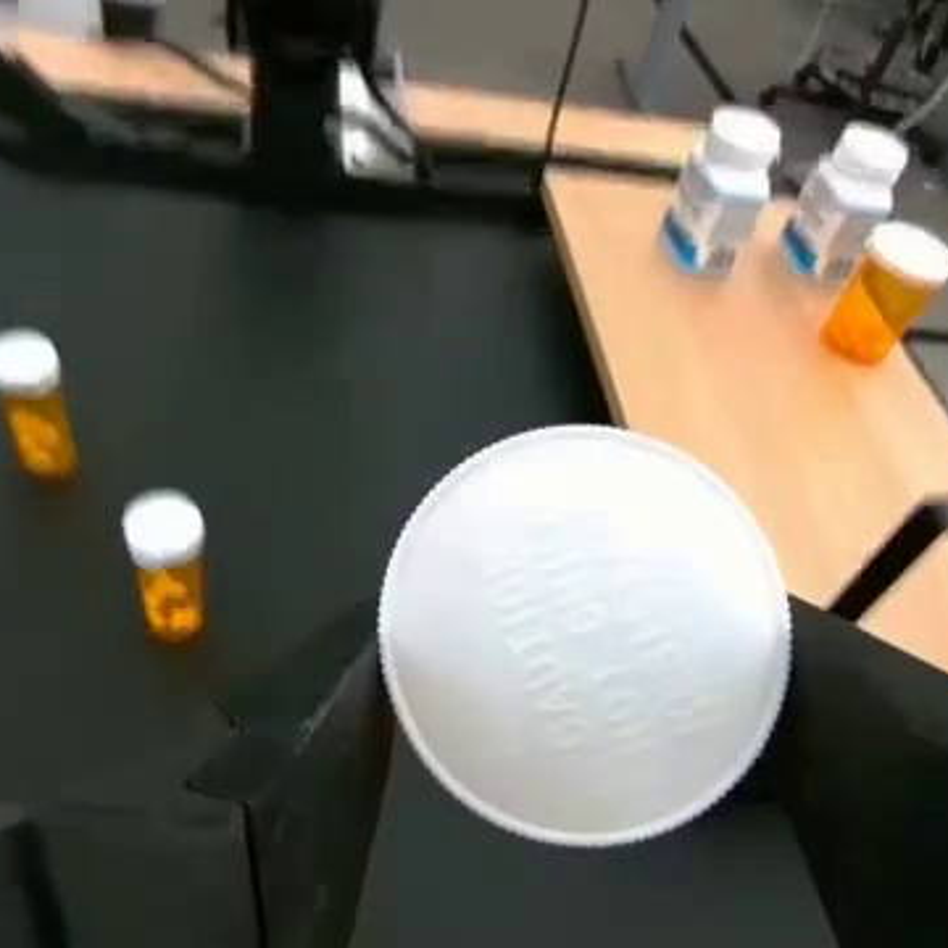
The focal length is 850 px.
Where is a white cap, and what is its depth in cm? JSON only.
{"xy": [583, 620], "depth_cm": 9.3}
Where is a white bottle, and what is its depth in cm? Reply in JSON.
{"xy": [725, 172], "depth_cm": 46.7}
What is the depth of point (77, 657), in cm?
32.5
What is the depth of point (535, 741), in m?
0.092
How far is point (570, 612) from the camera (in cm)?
9.4
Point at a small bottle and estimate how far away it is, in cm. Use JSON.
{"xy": [22, 359], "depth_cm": 33.8}
